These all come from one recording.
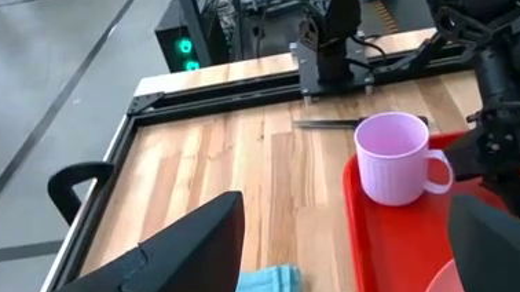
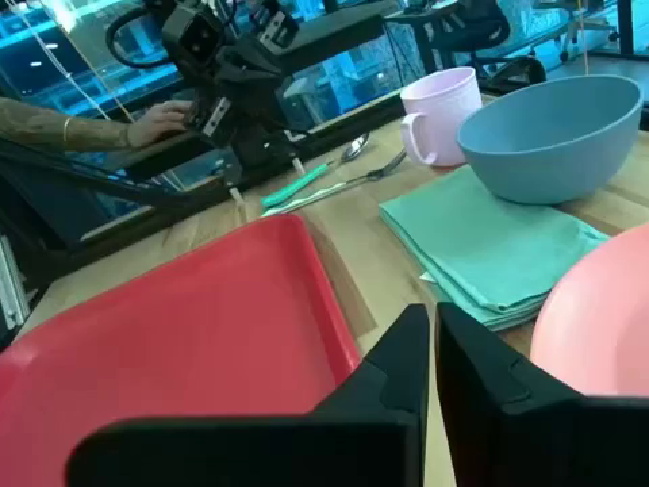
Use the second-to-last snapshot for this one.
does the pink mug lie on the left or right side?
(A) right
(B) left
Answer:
A
